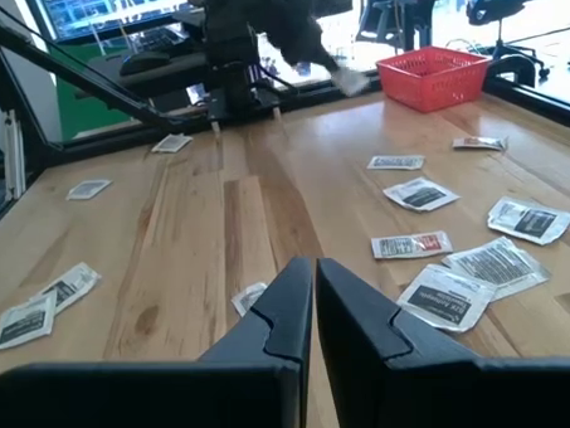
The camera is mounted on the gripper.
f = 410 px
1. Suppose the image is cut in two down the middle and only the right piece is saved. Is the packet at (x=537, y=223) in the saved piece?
Yes
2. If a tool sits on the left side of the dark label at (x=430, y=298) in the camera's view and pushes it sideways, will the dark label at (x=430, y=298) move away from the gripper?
Yes
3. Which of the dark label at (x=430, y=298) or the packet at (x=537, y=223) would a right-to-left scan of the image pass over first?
The packet
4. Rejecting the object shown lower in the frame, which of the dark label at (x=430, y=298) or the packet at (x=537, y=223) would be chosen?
The packet
